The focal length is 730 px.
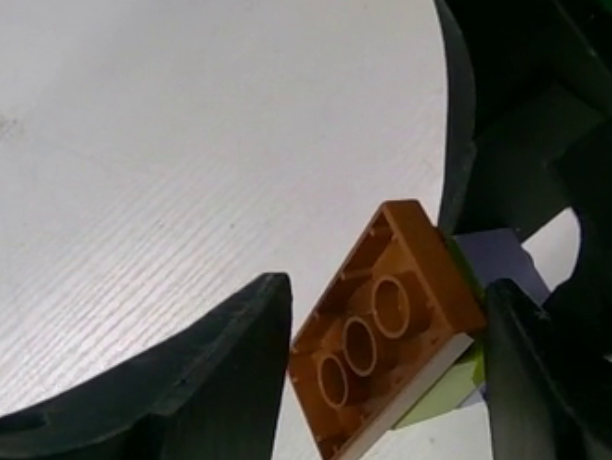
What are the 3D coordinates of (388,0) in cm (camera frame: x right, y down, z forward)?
(4.0, -11.2, 34.9)

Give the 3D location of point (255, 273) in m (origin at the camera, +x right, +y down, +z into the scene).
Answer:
(-0.022, 0.019, 0.333)

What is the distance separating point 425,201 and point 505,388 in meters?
0.23

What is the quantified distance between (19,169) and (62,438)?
298 millimetres

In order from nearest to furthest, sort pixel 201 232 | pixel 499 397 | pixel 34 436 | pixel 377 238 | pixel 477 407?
pixel 34 436
pixel 499 397
pixel 377 238
pixel 477 407
pixel 201 232

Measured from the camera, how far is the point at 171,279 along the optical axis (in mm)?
335

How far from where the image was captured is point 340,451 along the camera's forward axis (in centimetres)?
16.7

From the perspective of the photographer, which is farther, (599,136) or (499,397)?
(499,397)

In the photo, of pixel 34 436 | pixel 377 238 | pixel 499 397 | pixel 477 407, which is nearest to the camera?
pixel 34 436

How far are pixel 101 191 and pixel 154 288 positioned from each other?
0.05 metres

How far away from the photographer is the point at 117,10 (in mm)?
357

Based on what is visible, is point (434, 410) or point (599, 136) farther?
point (434, 410)

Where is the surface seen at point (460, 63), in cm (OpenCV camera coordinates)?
(3.0, -3.2, 13.7)

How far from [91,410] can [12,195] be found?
0.28 m

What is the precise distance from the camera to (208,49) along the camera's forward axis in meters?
0.35

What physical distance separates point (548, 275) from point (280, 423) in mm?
136

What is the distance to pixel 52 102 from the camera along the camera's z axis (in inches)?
13.86

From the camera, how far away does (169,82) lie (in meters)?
0.35

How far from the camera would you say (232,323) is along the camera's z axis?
4.61 inches

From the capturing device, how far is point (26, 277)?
340mm

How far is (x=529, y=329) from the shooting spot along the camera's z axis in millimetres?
108

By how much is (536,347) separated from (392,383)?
0.188 feet

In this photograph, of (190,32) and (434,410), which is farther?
(190,32)
